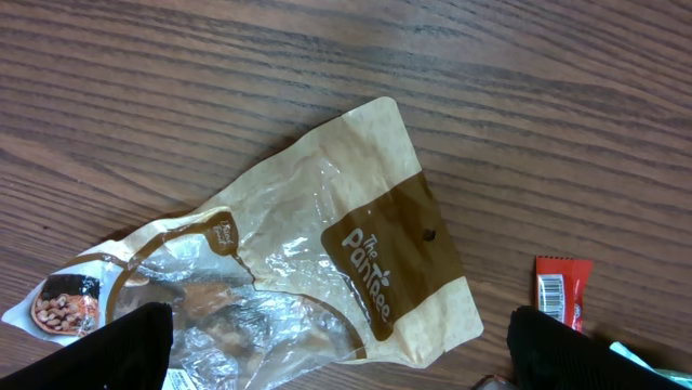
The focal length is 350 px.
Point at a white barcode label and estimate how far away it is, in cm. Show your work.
Position in the image: (551, 282)
Edges: (538, 298), (564, 298)
Span in the image = 564 − 538 = 26 px
Real span ≈ 1.5 cm
Distance from the camera = focal length × real span / span in the image = 350 × 1.5 / 26 = 20.2 cm
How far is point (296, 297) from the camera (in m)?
0.187
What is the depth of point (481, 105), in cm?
17.2
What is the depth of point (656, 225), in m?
0.188
